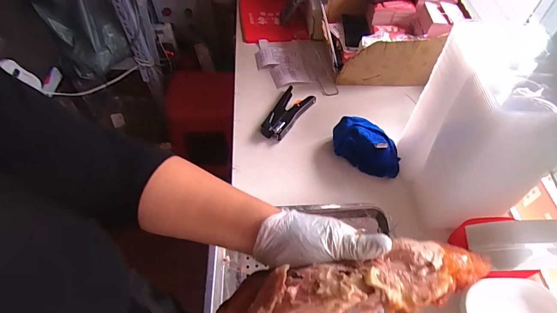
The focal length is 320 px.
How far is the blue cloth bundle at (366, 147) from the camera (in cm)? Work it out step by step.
Opposite edges: (334, 126), (399, 170)
True size ≈ 18.3 cm
Size in the image = √((399 − 334)² + (170 − 126)²) = 78 px
Depth = focal length × true size / size in the image = 320 × 18.3 / 78 = 75.1 cm
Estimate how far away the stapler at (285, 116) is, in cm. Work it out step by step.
Opposite edges: (313, 95), (277, 140)
True size ≈ 14.8 cm
Size in the image = √((313 − 277)² + (140 − 95)²) = 58 px
Depth = focal length × true size / size in the image = 320 × 14.8 / 58 = 81.7 cm
